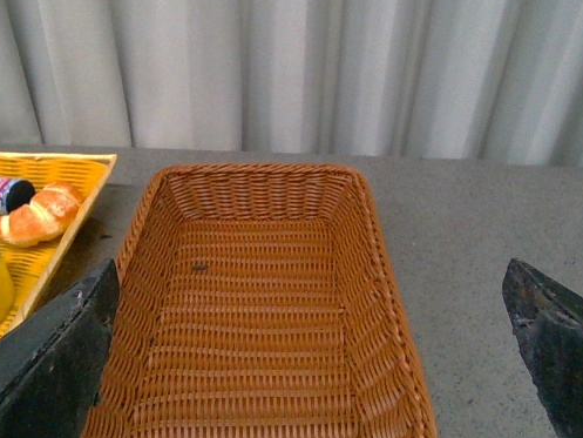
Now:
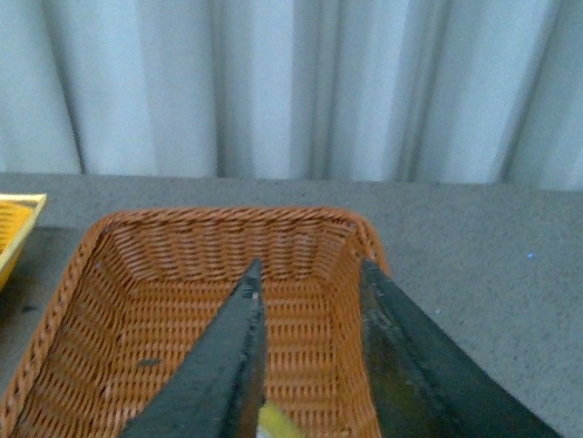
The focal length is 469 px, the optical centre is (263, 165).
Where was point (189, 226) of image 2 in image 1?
[226, 176]
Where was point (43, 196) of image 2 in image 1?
[114, 156]
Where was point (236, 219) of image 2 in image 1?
[261, 171]
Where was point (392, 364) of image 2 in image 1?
on the gripper
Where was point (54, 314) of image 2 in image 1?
[136, 227]
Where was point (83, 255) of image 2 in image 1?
[151, 192]
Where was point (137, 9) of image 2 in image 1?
[186, 14]
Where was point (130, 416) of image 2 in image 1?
[189, 298]
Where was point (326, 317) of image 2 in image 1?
[329, 243]
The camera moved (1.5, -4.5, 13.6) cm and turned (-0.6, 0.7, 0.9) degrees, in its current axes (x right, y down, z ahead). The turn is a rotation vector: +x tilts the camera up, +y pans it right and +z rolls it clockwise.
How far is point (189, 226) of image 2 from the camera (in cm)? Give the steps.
Same point in image 1: (226, 176)
Lens distortion: small
Without the rotation = (226, 176) rotated by (0.6, -0.7, -0.9) degrees = (220, 172)
Shift in y = 172 - 226 = -54 px
Pixels from centre = 172 - 165 = 7 px
Depth = (focal length * move down - pixels from centre * move ahead) / shift = (469 * (-4.5) - 7 * 13.6) / (-54) = (-2110.5 - 95.2) / (-54) = -2205.7 / (-54) = 40.8 cm
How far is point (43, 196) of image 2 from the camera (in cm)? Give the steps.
Same point in image 1: (114, 156)
Lens distortion: small
Without the rotation = (114, 156) rotated by (0.6, -0.7, -0.9) degrees = (107, 153)
Shift in x = 107 - 43 = 64 px
Pixels from centre = 107 - 263 = -156 px
Depth = (focal length * move right - pixels from centre * move ahead) / shift = (469 * 1.5 - (-156) * 13.6) / 64 = (703.5 - (-2121.6)) / 64 = 2825.1 / 64 = 44.1 cm
